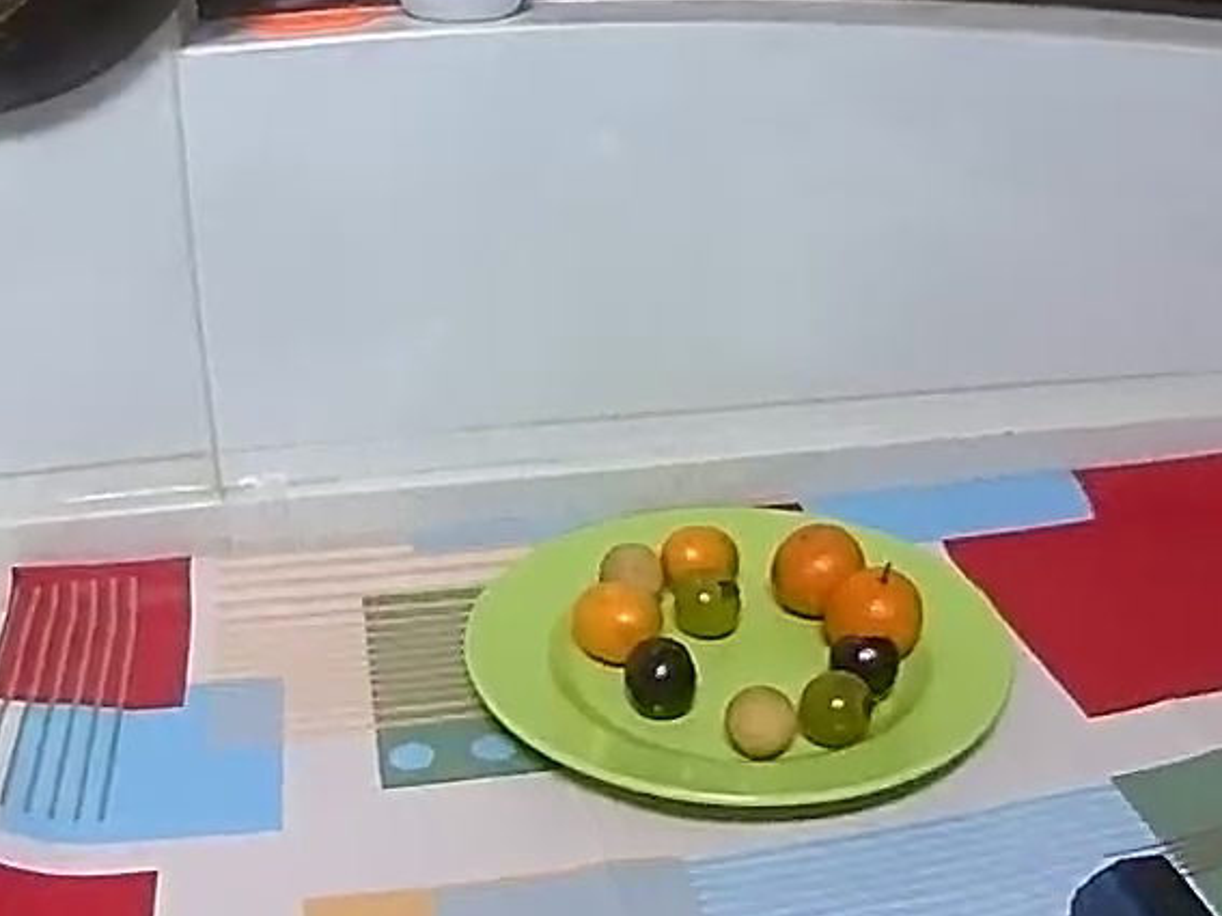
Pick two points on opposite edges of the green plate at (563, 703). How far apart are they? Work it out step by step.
Real size ~ 21.4 cm
Opposite edges: (468, 633), (1011, 684)
Size in the image = sqrt((1011 - 468)**2 + (684 - 633)**2) = 545 px
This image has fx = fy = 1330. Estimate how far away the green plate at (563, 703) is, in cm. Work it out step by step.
Distance from the camera = focal length * real size / size in the image = 1330 * 21.4 / 545 = 52.2 cm
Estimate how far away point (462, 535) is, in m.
0.609
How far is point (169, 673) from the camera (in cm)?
53.7
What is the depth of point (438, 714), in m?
0.508
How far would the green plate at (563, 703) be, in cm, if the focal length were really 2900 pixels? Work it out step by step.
Distance from the camera = focal length * real size / size in the image = 2900 * 21.4 / 545 = 113.9 cm
